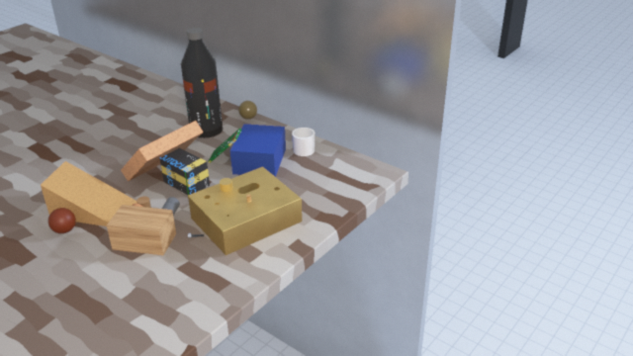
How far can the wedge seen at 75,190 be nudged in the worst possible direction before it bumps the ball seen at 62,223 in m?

0.006m

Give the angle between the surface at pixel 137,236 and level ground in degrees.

90°

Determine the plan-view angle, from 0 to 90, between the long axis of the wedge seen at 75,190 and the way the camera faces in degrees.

75°

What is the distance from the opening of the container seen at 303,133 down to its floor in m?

0.032m

